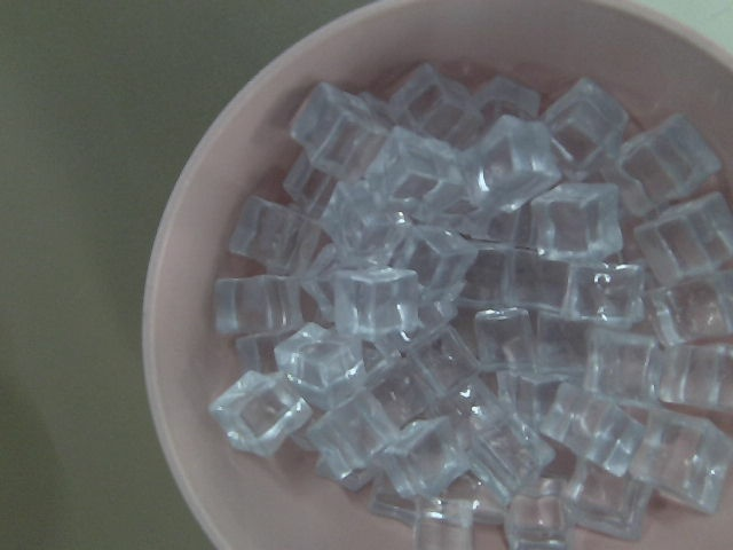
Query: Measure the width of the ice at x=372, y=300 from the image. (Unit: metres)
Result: Probably around 0.029 m.
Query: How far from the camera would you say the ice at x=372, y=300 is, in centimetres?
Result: It's roughly 17.4 cm from the lens.
